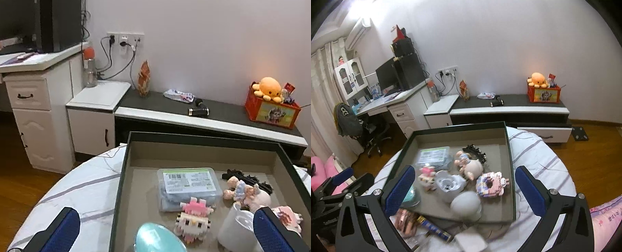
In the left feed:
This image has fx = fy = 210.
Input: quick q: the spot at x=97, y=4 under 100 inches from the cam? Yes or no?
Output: yes
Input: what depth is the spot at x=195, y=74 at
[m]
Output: Its depth is about 1.338 meters.
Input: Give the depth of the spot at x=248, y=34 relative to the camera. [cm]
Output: 114.2 centimeters or so.
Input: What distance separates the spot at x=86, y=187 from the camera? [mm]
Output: Its depth is about 300 millimeters.
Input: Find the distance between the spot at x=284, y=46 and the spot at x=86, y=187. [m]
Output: roughly 1.409 meters
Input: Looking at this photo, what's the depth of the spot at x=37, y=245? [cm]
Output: Maybe 6.7 centimeters.
